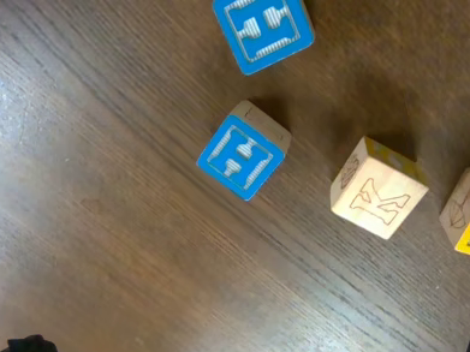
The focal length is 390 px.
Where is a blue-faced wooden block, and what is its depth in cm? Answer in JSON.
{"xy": [244, 154], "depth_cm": 16.9}
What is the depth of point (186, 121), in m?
0.201
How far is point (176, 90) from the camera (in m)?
0.195
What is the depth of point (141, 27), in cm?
18.3
